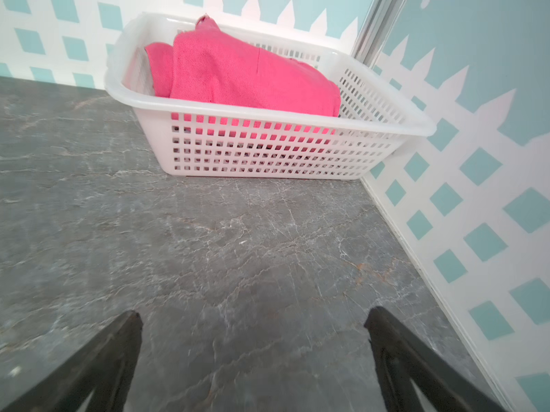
What distance separates the spot at pixel (67, 246) from the camera?

Looks like 18.7 cm.

Range to the spot at pixel (293, 309)?

About 21.1 cm.

In three-dimensional space, how far apart are the spot at pixel (77, 23) and the spot at pixel (67, 246)?

About 34.1 cm.

